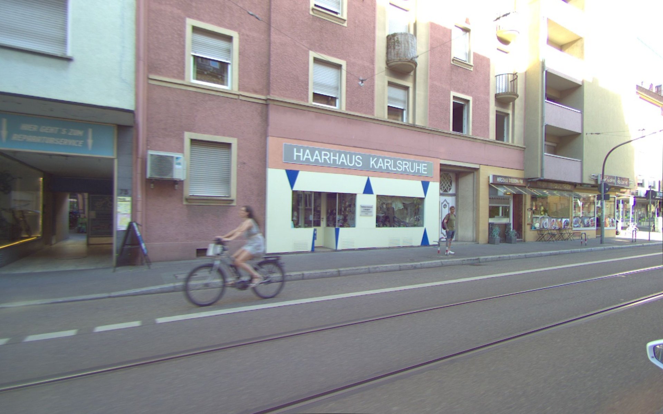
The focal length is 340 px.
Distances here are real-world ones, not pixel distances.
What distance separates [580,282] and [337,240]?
7269 mm

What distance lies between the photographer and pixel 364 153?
511 inches

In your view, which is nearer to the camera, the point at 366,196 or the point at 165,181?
the point at 165,181

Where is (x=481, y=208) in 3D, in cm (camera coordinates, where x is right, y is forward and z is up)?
(726, 1675, 4)

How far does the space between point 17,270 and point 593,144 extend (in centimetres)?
2753

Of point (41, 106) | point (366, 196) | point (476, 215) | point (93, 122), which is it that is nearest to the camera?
point (41, 106)

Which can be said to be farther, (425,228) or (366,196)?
(425,228)

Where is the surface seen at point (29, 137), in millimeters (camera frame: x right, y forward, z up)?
(-7184, 8017, 1637)

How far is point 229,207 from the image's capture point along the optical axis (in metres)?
10.5

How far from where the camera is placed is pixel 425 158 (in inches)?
578

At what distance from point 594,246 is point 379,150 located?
12.1 meters

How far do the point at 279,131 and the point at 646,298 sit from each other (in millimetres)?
9821

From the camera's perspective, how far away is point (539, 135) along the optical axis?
1792 centimetres

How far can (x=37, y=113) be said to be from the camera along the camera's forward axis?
26.5 ft

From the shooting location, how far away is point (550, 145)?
21684 mm

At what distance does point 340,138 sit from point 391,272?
5.52m

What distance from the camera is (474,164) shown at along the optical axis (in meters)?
16.5

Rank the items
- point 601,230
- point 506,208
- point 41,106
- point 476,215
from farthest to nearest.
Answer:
point 601,230, point 506,208, point 476,215, point 41,106

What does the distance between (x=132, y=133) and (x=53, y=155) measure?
8.00 ft

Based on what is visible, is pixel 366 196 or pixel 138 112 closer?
pixel 138 112

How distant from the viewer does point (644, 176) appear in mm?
43622

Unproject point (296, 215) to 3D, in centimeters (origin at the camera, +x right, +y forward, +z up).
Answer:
(-341, 3118, -52)

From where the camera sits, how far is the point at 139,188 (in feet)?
30.2
